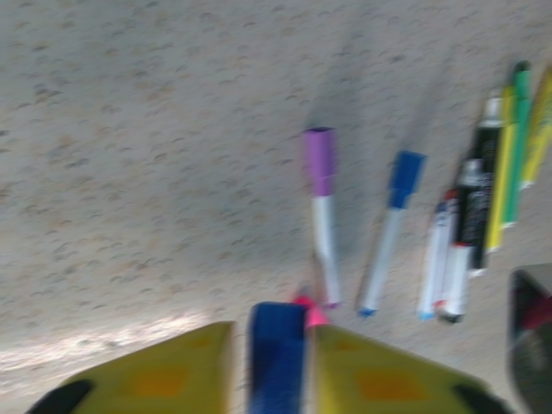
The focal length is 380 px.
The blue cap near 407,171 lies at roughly 23.0 centimetres from the camera.
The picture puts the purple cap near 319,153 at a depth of 19.1 centimetres.
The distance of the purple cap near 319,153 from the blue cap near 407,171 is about 7.0 centimetres.
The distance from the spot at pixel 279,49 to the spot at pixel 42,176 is 11.7 centimetres.
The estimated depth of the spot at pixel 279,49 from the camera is 17.9 centimetres.
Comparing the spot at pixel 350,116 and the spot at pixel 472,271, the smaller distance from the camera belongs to the spot at pixel 350,116.
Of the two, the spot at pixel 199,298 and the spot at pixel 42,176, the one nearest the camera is the spot at pixel 42,176.
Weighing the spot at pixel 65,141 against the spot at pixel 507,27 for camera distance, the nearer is the spot at pixel 65,141.
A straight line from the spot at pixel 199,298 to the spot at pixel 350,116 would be 12.6 centimetres long.
